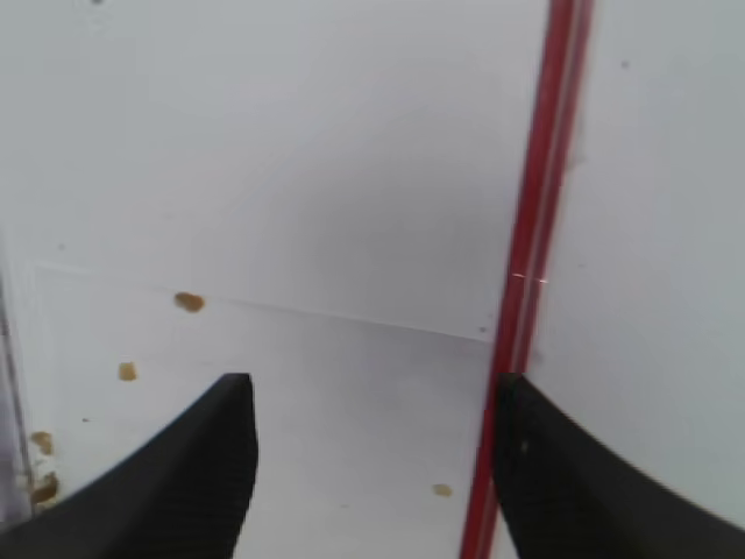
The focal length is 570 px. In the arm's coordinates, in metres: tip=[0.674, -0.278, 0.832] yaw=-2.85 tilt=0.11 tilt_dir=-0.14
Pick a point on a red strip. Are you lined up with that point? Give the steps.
Red strip: pixel (567, 32)
Spot straight below the gripper: (393, 310)
Error right in the picture ≈ 0.042 m
Error up in the picture ≈ 0.078 m
Picture right, in the arm's axes = (cos(yaw), sin(yaw)) = (cos(-2.85), sin(-2.85)) = (-0.958, -0.287)
Picture up, in the arm's axes = (-sin(yaw), cos(yaw)) = (0.287, -0.958)
Move = error right × picture right + error up × picture up = 0.042 × (-0.958, -0.287) + 0.078 × (0.287, -0.958) = (-0.018, -0.087) m
Goal = tip + move = (0.674, -0.278) + (-0.018, -0.087) = (0.656, -0.365) m
Length of the move = √((-0.018)² + (-0.087)²) = 0.089 m
Lined up (within 0.02 m)? 0.089 ≥ 0.02, so no
